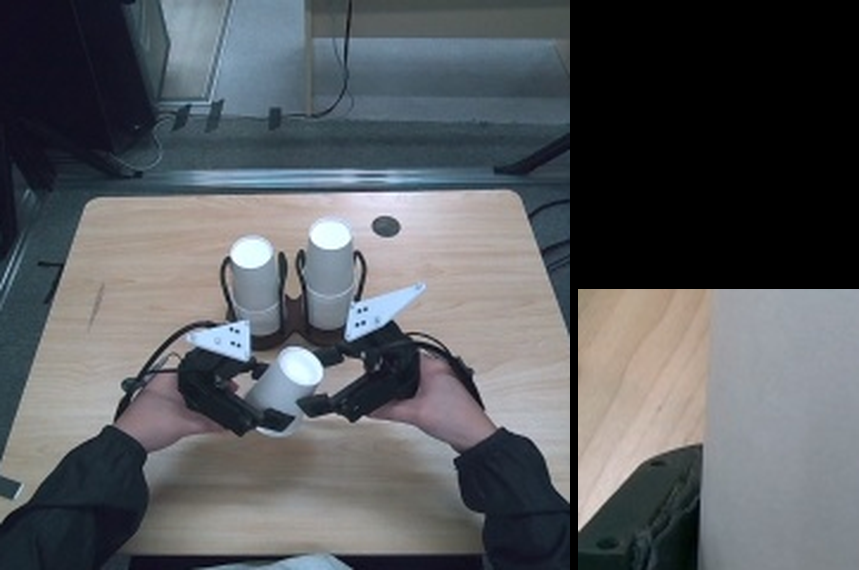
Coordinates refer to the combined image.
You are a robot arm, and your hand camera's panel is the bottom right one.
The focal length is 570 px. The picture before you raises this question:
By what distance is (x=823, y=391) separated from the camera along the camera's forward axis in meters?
0.061

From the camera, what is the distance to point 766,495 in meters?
0.069

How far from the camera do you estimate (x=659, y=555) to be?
0.077 meters

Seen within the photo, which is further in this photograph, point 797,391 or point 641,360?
point 641,360

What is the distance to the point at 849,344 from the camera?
5.8 centimetres

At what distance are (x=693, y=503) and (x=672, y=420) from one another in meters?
0.137

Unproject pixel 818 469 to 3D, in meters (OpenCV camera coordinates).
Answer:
(0.011, 0.005, 0.063)

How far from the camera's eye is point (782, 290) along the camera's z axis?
61mm

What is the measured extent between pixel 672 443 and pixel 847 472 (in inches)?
6.16

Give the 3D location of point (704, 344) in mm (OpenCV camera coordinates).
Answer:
(-5, -35, 247)

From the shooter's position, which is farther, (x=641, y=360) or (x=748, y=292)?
(x=641, y=360)

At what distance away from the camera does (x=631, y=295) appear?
25.9 centimetres

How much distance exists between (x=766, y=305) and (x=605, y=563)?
0.118 ft

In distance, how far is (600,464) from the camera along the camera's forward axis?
8.17 inches

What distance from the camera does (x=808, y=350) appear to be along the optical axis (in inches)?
2.39

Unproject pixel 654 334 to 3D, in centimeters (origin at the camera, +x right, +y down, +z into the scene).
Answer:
(-2.5, -3.9, 24.7)

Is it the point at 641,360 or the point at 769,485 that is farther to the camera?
the point at 641,360

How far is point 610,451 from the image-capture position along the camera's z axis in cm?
21.1

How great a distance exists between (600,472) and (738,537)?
0.453ft

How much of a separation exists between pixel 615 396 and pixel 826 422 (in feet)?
0.564

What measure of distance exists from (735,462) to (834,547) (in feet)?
0.055
